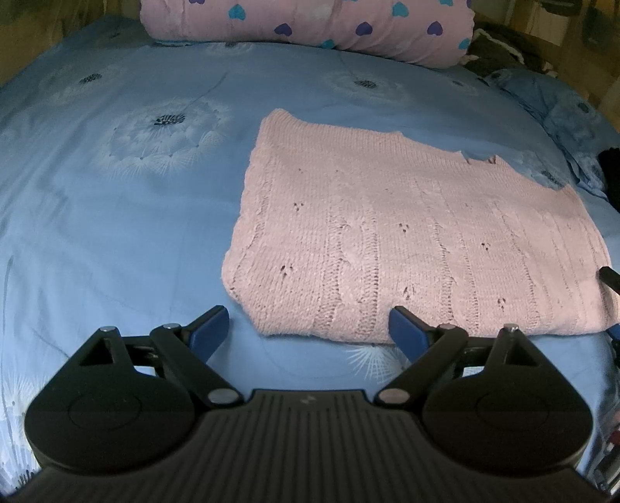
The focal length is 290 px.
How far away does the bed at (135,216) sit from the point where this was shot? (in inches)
It's 8.2 inches away.

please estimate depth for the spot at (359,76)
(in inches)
I'd estimate 20.1 inches.

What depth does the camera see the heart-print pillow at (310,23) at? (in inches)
Approximately 20.9 inches.

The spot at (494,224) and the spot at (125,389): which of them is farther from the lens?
The spot at (494,224) is deeper.

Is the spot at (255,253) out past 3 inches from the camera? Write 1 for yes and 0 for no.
1

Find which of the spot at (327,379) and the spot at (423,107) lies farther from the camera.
The farther one is the spot at (423,107).

